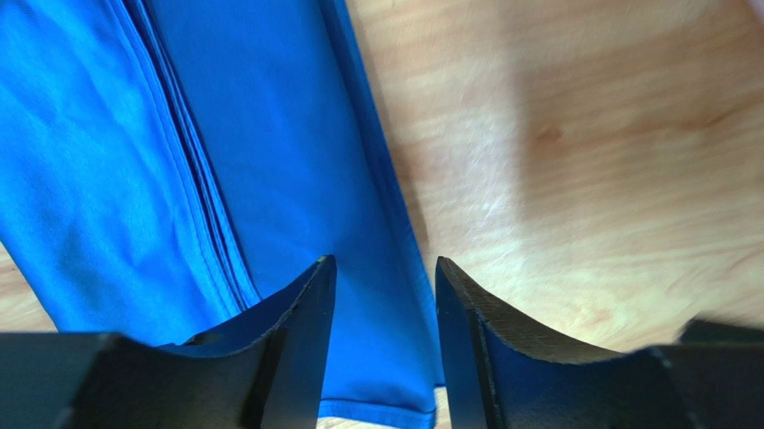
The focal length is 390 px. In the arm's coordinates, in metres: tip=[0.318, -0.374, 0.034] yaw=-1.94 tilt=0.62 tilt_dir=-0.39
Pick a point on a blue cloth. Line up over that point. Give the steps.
Blue cloth: pixel (197, 173)
Spot straight below the gripper: (385, 254)
Error right in the image ≈ -0.076 m
Error up in the image ≈ 0.033 m
Image right, in the arm's axes = (cos(yaw), sin(yaw)) = (cos(-1.94), sin(-1.94)) = (-0.361, -0.933)
Image up, in the arm's axes = (-sin(yaw), cos(yaw)) = (0.933, -0.361)
Move = error right * image right + error up * image up = -0.076 * (-0.361, -0.933) + 0.033 * (0.933, -0.361) = (0.058, 0.059) m
Goal = tip + move = (0.318, -0.374) + (0.058, 0.059) = (0.376, -0.315) m
Distance to move = sqrt(0.058^2 + 0.059^2) = 0.083 m
Lined up before moving (within 0.02 m)? 0.083 >= 0.02, so no
